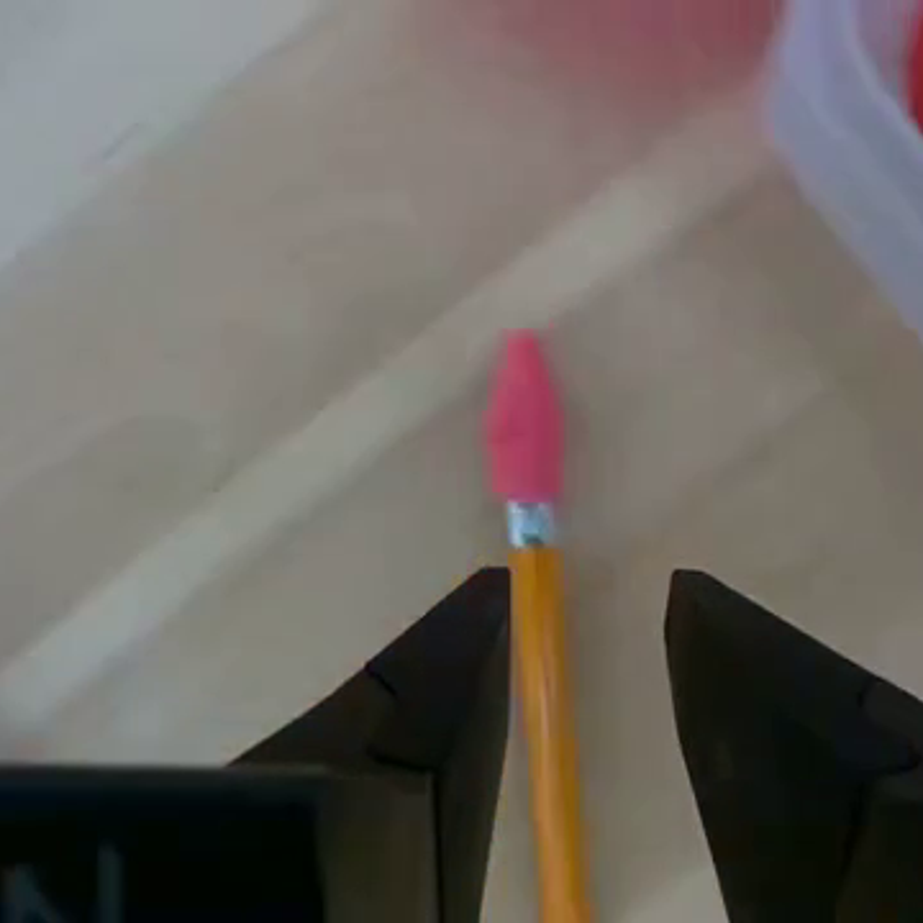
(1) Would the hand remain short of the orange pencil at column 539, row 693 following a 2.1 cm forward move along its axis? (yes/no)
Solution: no
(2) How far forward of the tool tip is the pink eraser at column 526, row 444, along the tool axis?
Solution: Something like 0.8 in.
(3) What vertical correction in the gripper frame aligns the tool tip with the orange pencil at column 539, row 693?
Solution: The gripper should go 0.8 in down.
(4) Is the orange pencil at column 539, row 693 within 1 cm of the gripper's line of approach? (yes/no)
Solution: no
